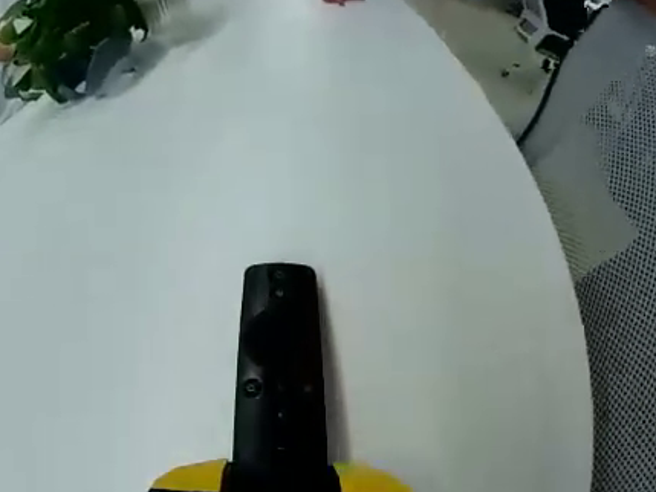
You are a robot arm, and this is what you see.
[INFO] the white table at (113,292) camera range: 18 centimeters
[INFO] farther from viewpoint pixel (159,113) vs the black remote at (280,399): Pixel (159,113)
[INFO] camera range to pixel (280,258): 19 centimeters
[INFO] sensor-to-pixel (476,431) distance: 13 centimeters
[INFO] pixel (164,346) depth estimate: 16 centimeters
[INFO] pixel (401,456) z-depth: 13 centimeters
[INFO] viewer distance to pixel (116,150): 28 centimeters
